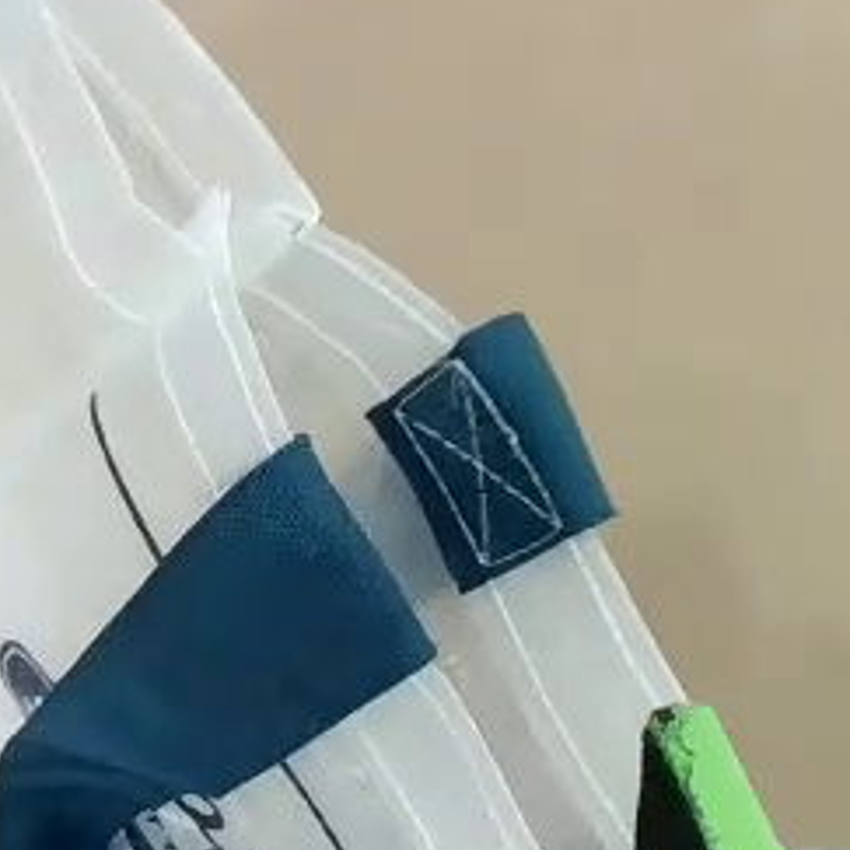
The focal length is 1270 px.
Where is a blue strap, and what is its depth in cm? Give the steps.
Position in the image: (484, 435)
Edges: (444, 361), (542, 551)
Apparent span = √((542 - 444)² + (551 - 361)²) = 214 px
True span ≈ 3.6 cm
Distance = focal length × true span / apparent span = 1270 × 3.6 / 214 = 21.4 cm
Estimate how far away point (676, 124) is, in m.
0.577
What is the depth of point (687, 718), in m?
0.129
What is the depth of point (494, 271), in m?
0.515
